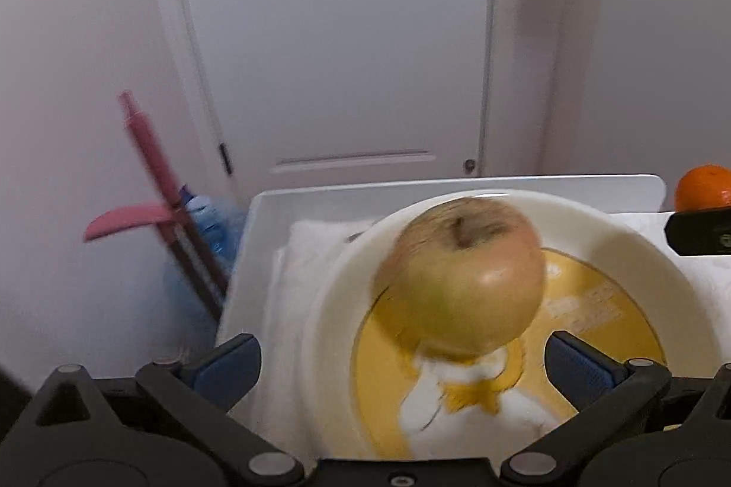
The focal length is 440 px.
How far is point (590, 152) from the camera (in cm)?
96.5
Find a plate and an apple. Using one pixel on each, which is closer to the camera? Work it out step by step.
Plate: at (617, 292), depth ≈ 23.3 cm
Apple: at (459, 284), depth ≈ 17.1 cm
Compare the depths: 17.1 < 23.3
Closer: apple
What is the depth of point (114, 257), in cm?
73.0
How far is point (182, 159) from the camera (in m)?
1.063
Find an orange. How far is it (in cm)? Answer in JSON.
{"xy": [703, 188], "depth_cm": 15.3}
